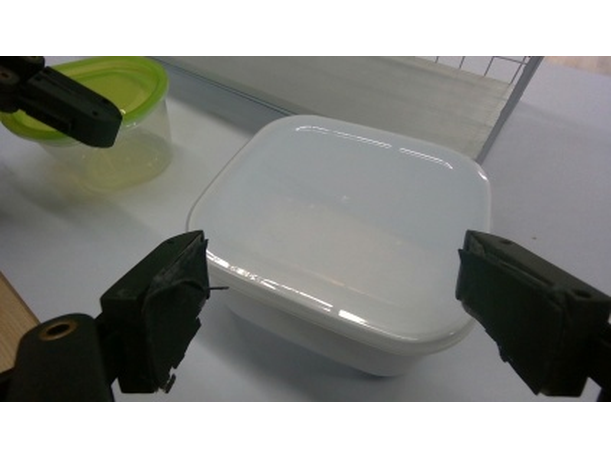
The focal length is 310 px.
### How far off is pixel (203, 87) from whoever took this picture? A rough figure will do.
Seen from the camera, pixel (203, 87) lies at a depth of 33 cm.

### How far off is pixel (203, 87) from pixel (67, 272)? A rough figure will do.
The 3D distance between pixel (67, 272) and pixel (203, 87) comes to 23 cm.

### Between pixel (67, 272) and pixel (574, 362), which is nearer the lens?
The nearer to the camera, of pixel (574, 362) and pixel (67, 272), is pixel (574, 362).

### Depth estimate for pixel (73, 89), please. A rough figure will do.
The camera depth at pixel (73, 89) is 16 cm.

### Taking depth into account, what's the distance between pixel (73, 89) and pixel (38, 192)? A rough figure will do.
The actual distance between pixel (73, 89) and pixel (38, 192) is close to 12 cm.

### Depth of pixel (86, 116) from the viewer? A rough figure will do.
The distance from the camera to pixel (86, 116) comes out to 16 cm.

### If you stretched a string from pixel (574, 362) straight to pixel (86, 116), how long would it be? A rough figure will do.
The distance separating pixel (574, 362) and pixel (86, 116) is roughly 21 cm.

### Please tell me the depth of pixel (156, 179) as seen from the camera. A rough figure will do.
By my estimate, pixel (156, 179) is 25 cm from the camera.

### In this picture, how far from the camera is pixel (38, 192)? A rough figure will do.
The range from the camera to pixel (38, 192) is 24 cm.

